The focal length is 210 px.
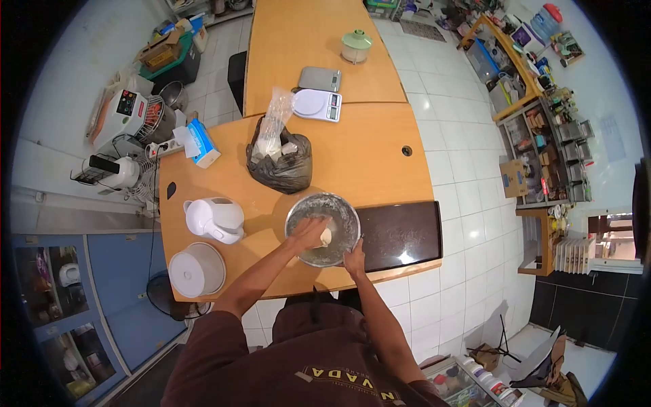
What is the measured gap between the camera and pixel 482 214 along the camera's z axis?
1.535 meters

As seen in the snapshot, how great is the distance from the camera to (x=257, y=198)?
2.441 ft

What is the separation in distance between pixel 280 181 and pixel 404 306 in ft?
4.502

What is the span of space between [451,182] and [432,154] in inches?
11.56

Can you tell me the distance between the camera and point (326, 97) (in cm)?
75.1

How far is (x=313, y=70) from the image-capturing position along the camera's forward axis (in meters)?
0.773

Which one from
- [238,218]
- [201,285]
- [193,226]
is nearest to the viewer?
[193,226]

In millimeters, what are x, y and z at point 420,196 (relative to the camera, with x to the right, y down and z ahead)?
(367, -61, 790)

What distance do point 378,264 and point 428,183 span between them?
0.389 metres

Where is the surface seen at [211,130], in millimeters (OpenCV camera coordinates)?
(-523, -358, 768)

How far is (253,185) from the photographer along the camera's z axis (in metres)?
0.739

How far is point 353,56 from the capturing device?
74.3 cm

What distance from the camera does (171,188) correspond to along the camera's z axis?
71.5 cm

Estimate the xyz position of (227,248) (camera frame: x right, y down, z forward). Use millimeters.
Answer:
(-396, 142, 727)

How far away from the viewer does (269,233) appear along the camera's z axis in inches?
29.33

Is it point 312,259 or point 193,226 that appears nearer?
point 193,226

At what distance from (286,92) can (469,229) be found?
5.655ft

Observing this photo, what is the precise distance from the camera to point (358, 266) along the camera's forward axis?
1.908ft

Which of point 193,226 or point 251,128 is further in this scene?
point 251,128

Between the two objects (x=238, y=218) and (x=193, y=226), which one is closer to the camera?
(x=193, y=226)

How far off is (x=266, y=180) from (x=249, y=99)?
42.7cm

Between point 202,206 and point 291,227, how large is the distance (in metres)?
0.295

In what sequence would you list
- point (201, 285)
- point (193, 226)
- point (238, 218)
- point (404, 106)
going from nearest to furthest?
point (193, 226) < point (201, 285) < point (238, 218) < point (404, 106)
